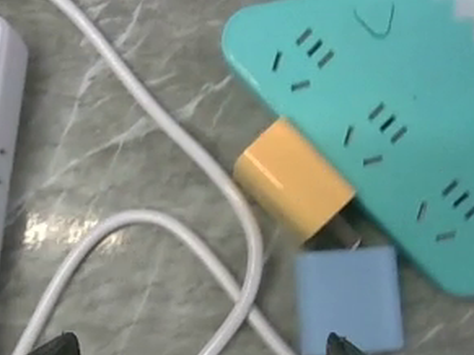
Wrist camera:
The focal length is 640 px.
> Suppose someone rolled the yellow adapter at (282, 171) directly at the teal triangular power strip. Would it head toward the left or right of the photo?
right
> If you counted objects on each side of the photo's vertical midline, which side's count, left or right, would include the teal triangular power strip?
right
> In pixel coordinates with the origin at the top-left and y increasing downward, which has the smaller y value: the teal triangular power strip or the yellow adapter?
the teal triangular power strip
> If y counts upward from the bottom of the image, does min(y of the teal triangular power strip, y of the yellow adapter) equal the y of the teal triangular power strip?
no
